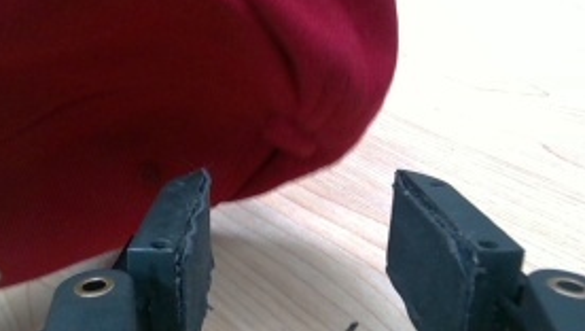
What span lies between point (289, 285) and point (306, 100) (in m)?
0.094

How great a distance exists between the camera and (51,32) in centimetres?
10.4

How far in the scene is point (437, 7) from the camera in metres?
0.402

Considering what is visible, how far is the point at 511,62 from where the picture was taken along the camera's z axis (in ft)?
1.055

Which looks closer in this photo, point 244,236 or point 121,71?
point 121,71

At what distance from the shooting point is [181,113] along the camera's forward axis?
0.450 feet

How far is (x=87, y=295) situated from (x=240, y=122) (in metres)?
0.088

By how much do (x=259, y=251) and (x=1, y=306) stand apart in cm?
12.6

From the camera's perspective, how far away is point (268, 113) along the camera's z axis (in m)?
0.145

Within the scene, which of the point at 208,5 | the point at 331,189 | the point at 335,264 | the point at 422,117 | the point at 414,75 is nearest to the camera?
the point at 208,5

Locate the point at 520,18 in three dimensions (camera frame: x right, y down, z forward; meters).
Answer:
(0.175, -0.114, 0.370)

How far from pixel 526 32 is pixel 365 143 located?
0.173m

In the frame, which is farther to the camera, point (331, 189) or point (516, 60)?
point (516, 60)

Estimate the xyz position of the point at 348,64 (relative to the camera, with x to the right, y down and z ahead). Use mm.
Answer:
(16, -30, 139)

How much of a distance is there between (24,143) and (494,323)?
118 millimetres

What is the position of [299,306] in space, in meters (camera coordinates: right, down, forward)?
(0.003, 0.059, 0.193)

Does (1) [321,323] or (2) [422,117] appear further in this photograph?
(2) [422,117]

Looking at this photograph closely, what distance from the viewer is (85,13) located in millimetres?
105

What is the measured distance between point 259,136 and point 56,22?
0.069 meters

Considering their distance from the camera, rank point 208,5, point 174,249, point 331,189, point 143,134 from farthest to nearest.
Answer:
1. point 331,189
2. point 143,134
3. point 208,5
4. point 174,249

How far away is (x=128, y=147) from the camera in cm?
13.8

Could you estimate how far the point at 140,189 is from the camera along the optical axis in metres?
0.147

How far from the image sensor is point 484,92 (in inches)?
11.77
